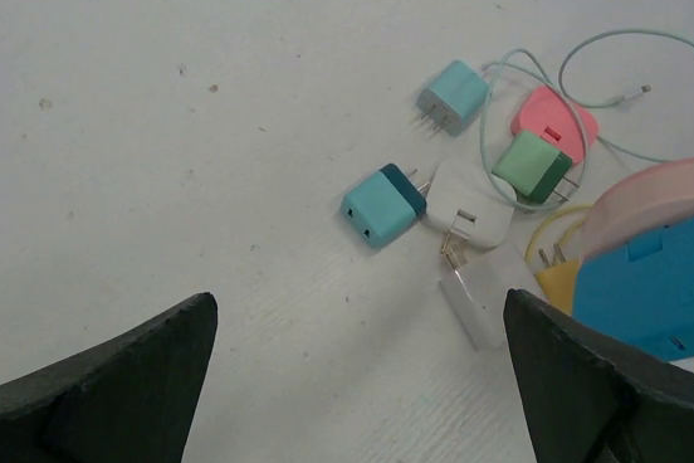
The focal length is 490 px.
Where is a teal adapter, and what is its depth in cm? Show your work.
Position in the image: (451, 100)
Edge pixels: (433, 121), (474, 73)
Apparent span = √((474 - 433)² + (121 - 73)²) = 63 px
True span ≈ 4.9 cm
Distance = focal length × true span / apparent span = 490 × 4.9 / 63 = 38.1 cm
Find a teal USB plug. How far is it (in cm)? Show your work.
Position in the image: (385, 204)
Edge pixels: (354, 229), (410, 183)
Apparent span = √((410 - 354)² + (229 - 183)²) = 72 px
True span ≈ 5.0 cm
Distance = focal length × true span / apparent span = 490 × 5.0 / 72 = 34.0 cm
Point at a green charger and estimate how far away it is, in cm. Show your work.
Position in the image: (533, 164)
Edge pixels: (507, 149), (556, 184)
Apparent span = √((556 - 507)² + (184 - 149)²) = 60 px
True span ≈ 4.5 cm
Distance = focal length × true span / apparent span = 490 × 4.5 / 60 = 36.8 cm
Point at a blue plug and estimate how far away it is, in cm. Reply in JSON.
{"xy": [678, 292], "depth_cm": 16.6}
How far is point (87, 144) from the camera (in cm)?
32.0
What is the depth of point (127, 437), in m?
0.095
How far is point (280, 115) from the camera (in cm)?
36.2
